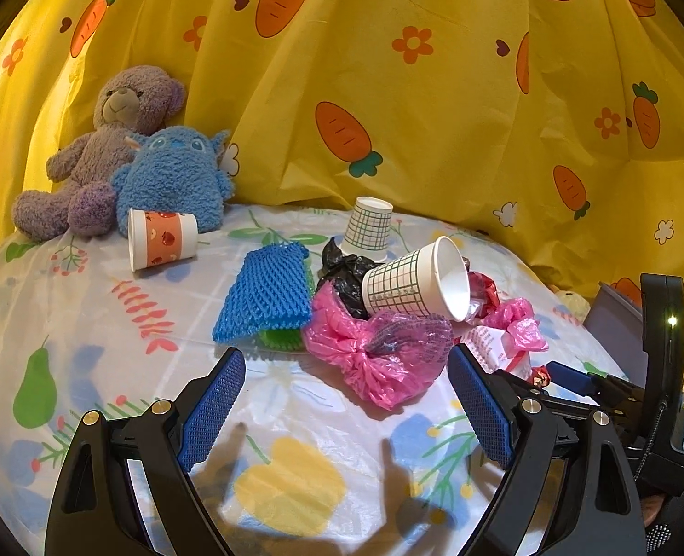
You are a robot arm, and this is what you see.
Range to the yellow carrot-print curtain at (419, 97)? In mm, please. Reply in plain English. 407 mm.
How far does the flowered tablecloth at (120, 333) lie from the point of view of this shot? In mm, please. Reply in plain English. 184 mm.
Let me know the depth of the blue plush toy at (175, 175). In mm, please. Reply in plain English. It's 321 mm away.
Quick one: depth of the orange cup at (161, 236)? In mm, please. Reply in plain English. It's about 251 mm away.
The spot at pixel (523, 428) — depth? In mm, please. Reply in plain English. Estimated at 63 mm.
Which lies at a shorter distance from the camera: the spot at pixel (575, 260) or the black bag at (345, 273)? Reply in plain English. The black bag at (345, 273) is the nearer one.
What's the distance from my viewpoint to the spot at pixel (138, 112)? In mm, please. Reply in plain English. I'd estimate 334 mm.
